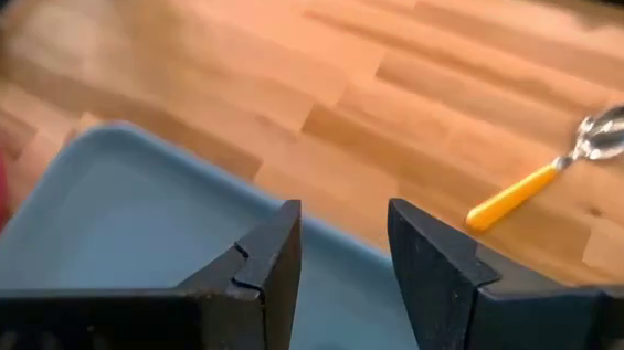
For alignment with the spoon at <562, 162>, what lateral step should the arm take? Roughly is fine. right by 23 centimetres
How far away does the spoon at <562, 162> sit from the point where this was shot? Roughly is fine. roughly 34 centimetres
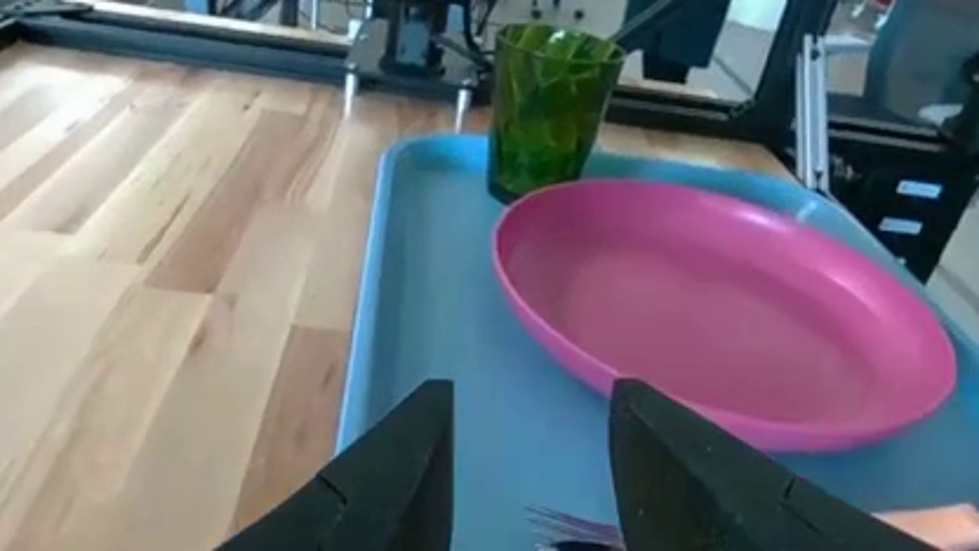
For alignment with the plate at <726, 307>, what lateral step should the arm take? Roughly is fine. right by 14 centimetres
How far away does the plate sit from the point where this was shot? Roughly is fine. roughly 46 centimetres
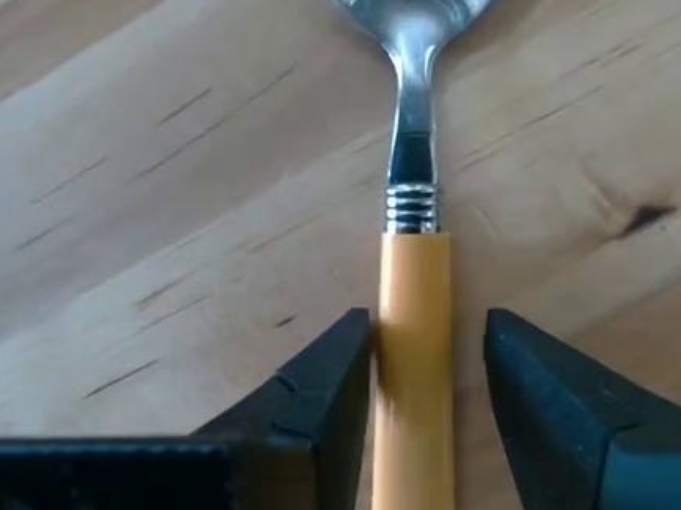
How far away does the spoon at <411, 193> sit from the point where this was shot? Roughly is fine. roughly 10 centimetres
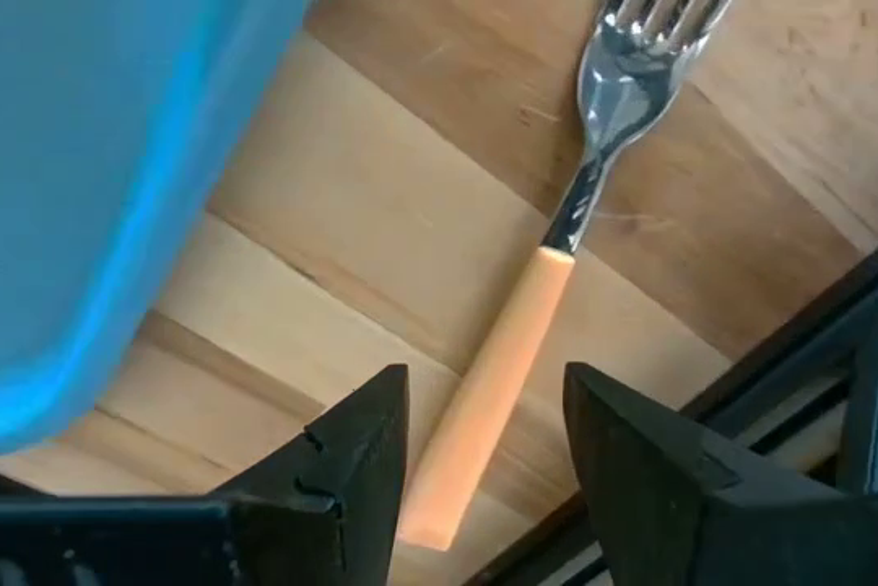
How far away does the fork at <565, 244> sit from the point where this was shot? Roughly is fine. roughly 13 centimetres
